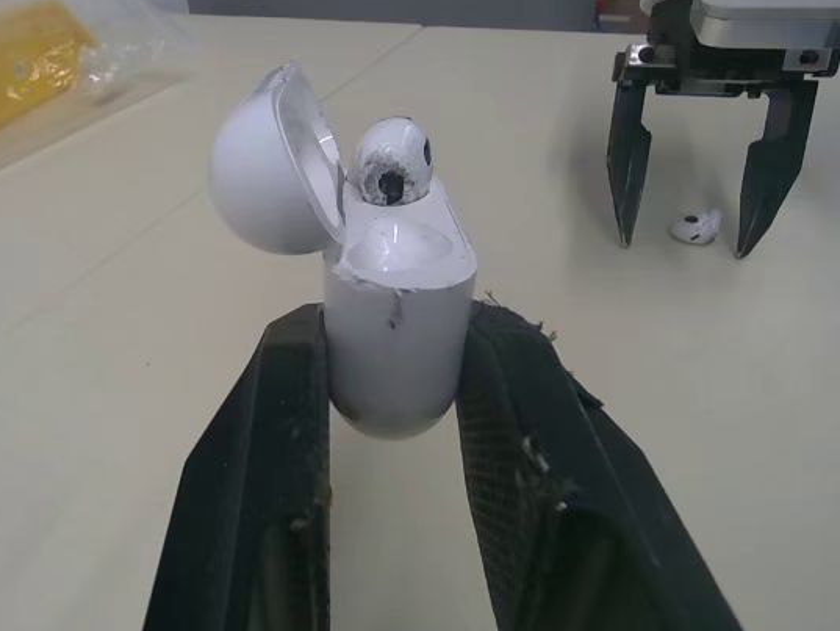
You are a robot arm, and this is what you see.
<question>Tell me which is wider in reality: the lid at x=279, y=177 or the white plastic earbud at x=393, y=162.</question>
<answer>The lid</answer>
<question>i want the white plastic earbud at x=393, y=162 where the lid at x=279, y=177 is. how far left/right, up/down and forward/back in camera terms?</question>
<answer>Left 1.4 cm; down 0.3 cm; back 0.5 cm</answer>
